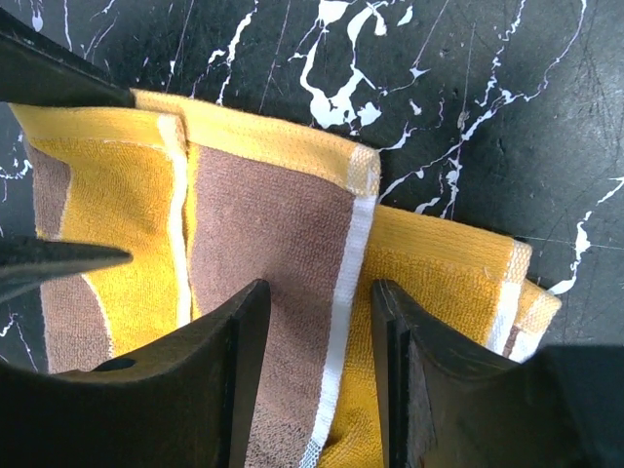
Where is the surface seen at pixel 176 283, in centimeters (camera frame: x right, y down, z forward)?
(-5.7, 2.1, 18.4)

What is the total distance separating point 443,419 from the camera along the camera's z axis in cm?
5.9

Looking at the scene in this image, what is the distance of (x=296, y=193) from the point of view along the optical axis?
14.1 centimetres

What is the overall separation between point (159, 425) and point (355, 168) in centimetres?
8.7

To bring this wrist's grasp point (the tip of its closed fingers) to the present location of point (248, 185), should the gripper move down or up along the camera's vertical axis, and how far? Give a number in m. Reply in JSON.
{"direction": "up", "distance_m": 0.036}

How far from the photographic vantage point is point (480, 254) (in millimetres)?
130

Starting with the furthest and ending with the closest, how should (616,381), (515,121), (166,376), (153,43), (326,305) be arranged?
1. (153,43)
2. (326,305)
3. (515,121)
4. (166,376)
5. (616,381)

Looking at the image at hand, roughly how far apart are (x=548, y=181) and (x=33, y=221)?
23.7 centimetres

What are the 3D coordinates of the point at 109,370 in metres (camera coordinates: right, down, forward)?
(-0.034, 0.023, 0.074)

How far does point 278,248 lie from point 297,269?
1.0 cm

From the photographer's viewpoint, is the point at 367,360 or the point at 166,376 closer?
the point at 166,376

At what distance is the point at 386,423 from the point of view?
0.119 metres

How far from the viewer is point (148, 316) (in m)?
0.200

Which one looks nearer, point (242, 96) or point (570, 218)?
point (570, 218)

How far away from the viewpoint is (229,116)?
14.6 cm

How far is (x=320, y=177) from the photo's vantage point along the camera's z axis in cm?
13.7

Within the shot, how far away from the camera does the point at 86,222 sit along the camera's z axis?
19.5 centimetres

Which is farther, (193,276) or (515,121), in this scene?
(193,276)

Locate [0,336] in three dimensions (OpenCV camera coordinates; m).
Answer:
(-0.192, 0.064, 0.273)

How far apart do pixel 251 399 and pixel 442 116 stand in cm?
10.4

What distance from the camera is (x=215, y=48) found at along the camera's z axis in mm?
154

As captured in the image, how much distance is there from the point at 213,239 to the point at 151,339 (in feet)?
0.243

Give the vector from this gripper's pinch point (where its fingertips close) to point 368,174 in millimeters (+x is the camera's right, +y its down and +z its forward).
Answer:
(14, -37, -23)

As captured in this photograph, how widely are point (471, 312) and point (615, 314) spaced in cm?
4.5

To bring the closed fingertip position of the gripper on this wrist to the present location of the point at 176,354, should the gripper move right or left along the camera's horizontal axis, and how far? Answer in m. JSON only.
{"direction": "left", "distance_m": 0.028}

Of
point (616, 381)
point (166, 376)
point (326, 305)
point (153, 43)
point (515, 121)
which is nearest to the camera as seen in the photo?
point (616, 381)

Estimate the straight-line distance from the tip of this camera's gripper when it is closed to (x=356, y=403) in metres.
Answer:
0.049
